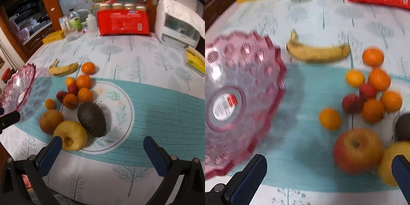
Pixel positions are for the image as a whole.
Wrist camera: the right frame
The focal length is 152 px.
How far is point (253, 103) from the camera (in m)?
0.239
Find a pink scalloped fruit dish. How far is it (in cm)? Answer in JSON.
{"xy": [220, 104], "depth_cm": 24.2}
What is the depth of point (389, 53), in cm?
33.3
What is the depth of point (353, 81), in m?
0.260
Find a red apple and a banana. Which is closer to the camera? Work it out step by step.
Red apple: pixel (356, 151), depth ≈ 18.4 cm
Banana: pixel (317, 51), depth ≈ 27.2 cm
Depths: 18.4 < 27.2
Closer: red apple
